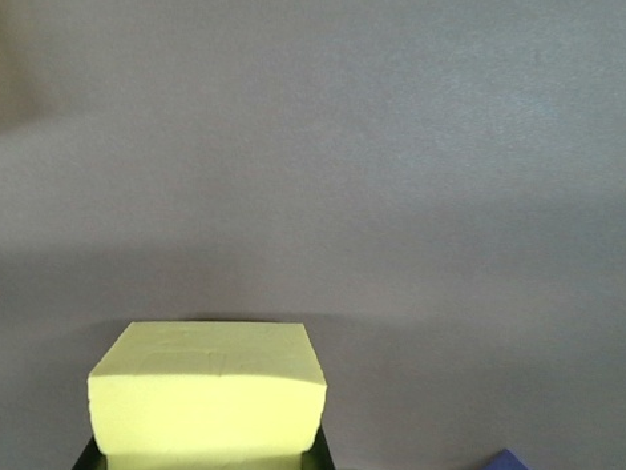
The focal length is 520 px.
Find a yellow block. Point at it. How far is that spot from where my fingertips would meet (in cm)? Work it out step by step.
Where the fingertips would meet: at (209, 442), depth ≈ 16.4 cm
Yellow block: at (206, 409), depth ≈ 12.6 cm
Ahead = object depth - fingertip depth = 12.6 - 16.4 = -3.8 cm
Right of the fingertips ≈ 0.2 cm
Down from the fingertips ≈ -2.2 cm
Straight-line distance = √(ahead² + right² + down²) = √((-3.8)² + 0.2² + (-2.2)²) = 4.4 cm
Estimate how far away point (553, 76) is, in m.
0.202
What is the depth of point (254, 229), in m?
0.210
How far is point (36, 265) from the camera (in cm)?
21.4
